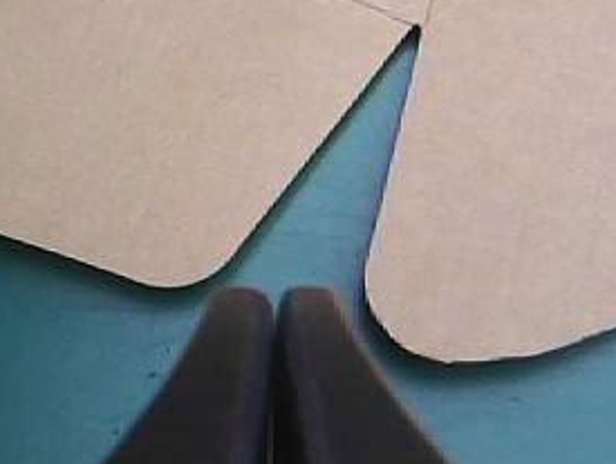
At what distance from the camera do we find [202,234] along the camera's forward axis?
244mm

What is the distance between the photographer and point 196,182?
0.812 feet

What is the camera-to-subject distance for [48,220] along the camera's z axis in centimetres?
24.6

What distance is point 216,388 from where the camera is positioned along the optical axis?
0.097 meters

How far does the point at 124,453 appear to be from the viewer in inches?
3.46

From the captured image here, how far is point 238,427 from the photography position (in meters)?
0.092

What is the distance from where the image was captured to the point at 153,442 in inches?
3.51

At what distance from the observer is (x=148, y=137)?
25.1cm

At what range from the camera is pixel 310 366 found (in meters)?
0.102
